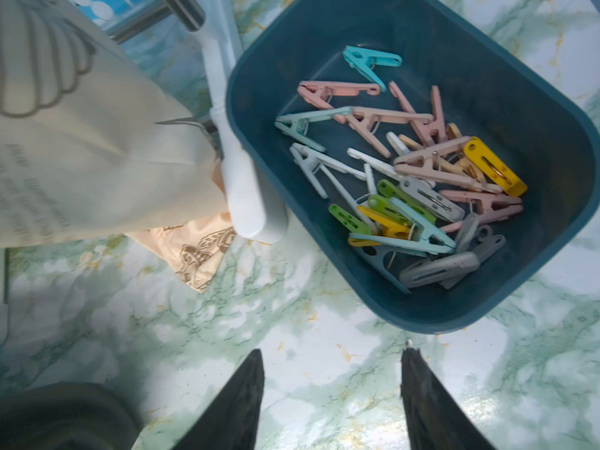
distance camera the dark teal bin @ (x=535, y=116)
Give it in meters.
0.15m

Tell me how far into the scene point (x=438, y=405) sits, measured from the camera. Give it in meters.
0.06m

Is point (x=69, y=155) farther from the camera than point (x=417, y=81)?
no

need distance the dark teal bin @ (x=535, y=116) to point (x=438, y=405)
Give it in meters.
0.18m

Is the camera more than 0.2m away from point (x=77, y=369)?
yes

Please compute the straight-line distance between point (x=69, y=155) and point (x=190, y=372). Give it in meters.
0.20m

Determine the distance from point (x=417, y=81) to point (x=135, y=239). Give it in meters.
0.32m

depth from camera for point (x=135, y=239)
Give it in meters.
0.29m

